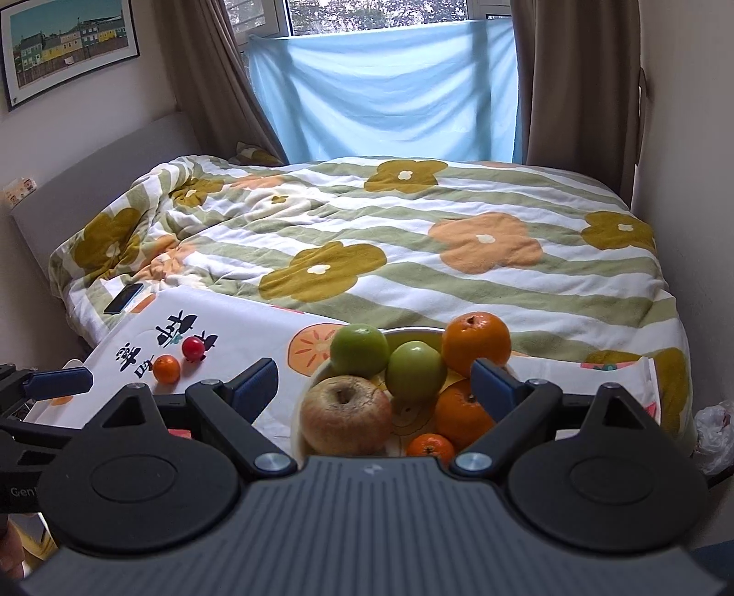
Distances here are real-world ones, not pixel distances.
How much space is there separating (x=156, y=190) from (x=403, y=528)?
1279 millimetres

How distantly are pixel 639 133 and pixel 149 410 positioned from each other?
4.705 feet

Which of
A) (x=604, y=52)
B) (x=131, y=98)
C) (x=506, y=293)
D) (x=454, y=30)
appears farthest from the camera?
(x=131, y=98)

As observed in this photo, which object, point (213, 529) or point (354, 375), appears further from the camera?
point (354, 375)

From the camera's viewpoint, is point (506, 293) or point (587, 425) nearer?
point (587, 425)

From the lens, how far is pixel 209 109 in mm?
1507

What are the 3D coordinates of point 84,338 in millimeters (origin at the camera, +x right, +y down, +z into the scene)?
(-881, 169, 766)

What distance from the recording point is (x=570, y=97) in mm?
963

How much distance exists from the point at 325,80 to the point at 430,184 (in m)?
0.82

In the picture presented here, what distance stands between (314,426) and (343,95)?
60.76 inches

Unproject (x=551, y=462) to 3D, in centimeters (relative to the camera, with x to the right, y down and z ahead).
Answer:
(3.5, 3.4, 5.2)

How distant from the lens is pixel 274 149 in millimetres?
1656

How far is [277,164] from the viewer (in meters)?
1.64

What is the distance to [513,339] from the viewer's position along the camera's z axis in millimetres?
546

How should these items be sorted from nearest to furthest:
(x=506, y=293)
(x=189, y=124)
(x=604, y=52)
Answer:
(x=506, y=293) → (x=604, y=52) → (x=189, y=124)

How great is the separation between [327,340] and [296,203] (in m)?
0.82

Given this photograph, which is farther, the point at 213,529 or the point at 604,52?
the point at 604,52

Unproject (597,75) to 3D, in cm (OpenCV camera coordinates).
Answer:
(83.1, -76.6, 87.2)

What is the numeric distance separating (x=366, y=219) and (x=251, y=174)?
0.70 meters

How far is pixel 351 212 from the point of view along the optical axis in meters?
1.02

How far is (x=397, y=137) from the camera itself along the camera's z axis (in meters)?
1.48

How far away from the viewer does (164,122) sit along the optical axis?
1.34 meters

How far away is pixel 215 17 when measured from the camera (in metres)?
1.12
